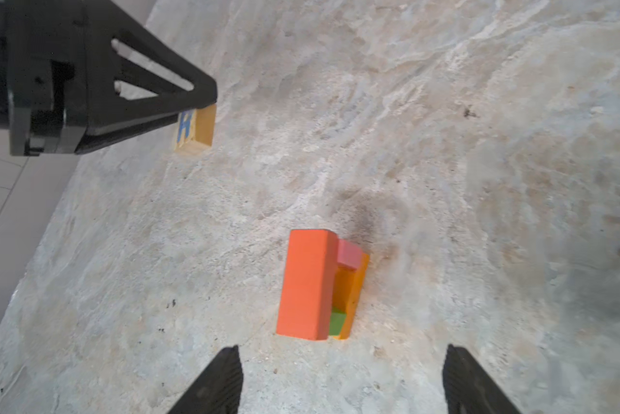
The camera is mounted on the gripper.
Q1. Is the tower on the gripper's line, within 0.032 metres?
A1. no

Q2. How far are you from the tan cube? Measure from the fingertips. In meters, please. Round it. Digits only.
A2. 0.17

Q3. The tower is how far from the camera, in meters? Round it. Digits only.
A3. 0.20

